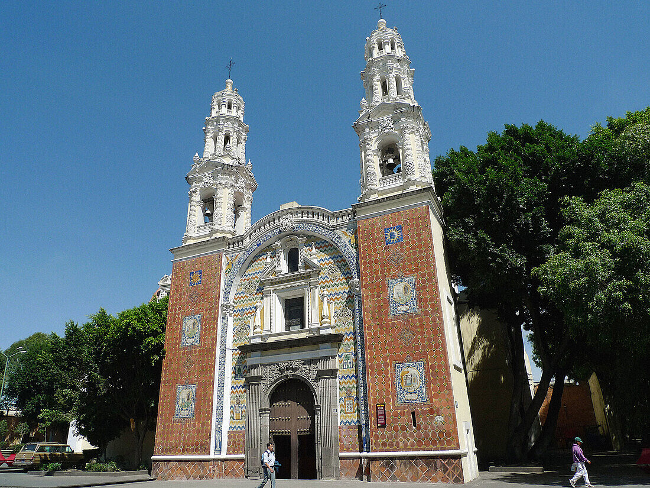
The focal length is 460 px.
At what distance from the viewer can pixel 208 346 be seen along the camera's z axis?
1870cm

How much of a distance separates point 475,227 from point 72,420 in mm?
19698

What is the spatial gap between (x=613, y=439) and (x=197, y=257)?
26781 millimetres

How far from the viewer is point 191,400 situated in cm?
1814

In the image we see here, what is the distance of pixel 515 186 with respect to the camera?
633 inches

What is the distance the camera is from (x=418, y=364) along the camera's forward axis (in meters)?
14.5

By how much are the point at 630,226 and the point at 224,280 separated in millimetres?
14859

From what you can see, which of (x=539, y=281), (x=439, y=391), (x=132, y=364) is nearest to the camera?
(x=439, y=391)

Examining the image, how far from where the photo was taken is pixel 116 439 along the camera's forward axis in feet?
79.7

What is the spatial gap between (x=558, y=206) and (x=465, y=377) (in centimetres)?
720

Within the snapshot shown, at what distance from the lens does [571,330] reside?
13570mm

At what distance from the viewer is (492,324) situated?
74.2 ft

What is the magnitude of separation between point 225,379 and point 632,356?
14095 mm

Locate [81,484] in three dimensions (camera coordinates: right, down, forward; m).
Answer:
(-8.04, 7.91, 15.05)

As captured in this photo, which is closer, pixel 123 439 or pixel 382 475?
pixel 382 475

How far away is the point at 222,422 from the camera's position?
17.4m

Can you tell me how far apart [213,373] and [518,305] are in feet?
40.2

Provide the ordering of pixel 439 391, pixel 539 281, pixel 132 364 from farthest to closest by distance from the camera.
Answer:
pixel 132 364 > pixel 539 281 > pixel 439 391

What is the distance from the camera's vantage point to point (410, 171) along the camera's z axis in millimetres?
17500

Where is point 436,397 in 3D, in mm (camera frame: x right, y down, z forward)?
(3419, 4673, 13930)

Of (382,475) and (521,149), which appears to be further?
(521,149)

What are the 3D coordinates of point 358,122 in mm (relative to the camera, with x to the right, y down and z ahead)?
(1446, -5273, 19766)
